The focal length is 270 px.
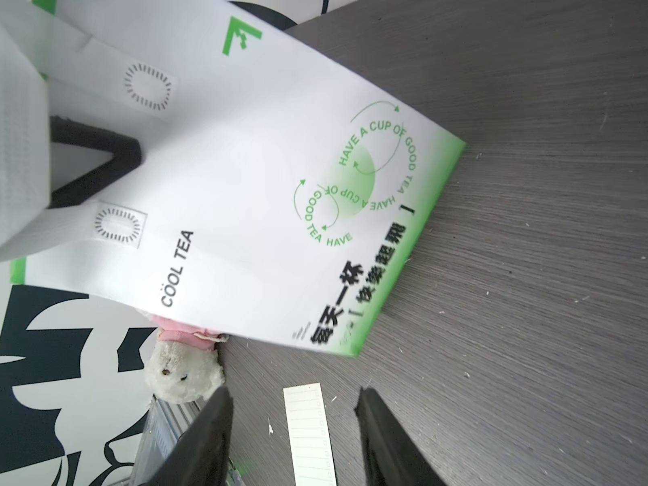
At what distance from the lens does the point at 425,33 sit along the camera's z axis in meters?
0.339

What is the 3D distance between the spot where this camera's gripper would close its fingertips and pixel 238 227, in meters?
0.126

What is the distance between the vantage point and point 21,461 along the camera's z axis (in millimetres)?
479

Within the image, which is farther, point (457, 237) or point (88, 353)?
point (88, 353)

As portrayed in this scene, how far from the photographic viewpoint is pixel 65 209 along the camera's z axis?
137 mm

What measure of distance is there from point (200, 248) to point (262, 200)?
54mm

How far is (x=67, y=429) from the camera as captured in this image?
1.717 ft

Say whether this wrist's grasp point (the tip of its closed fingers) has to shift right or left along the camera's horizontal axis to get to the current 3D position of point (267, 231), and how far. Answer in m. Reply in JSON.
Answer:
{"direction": "left", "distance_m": 0.036}

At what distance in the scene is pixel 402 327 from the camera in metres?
0.297

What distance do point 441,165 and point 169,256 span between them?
22.1 cm

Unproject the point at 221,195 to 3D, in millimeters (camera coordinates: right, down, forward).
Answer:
(-71, -31, 181)

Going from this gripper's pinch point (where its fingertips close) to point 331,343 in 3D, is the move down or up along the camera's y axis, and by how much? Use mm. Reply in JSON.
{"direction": "down", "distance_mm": 29}

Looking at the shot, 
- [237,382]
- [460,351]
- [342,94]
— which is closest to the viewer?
[342,94]

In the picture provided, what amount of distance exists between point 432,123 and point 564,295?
15.9 cm

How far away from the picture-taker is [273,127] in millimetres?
181

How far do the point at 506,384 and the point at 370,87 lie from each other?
244 mm

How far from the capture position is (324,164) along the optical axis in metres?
0.198

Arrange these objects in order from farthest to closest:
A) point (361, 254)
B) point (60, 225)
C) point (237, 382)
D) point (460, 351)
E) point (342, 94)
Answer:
point (237, 382), point (460, 351), point (361, 254), point (342, 94), point (60, 225)

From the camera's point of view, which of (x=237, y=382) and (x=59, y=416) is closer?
(x=237, y=382)

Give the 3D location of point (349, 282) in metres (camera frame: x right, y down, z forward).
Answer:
(0.020, 0.031, 0.229)

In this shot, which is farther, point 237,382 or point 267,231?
point 237,382

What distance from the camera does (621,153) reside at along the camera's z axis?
218 millimetres

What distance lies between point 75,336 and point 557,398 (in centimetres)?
72.3

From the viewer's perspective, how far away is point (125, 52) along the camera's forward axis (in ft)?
0.479

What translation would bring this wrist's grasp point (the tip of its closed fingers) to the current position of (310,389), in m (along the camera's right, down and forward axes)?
(-0.012, 0.129, 0.263)

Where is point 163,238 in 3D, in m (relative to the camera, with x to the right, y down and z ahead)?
(-0.111, -0.003, 0.178)

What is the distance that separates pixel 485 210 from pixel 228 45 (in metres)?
0.247
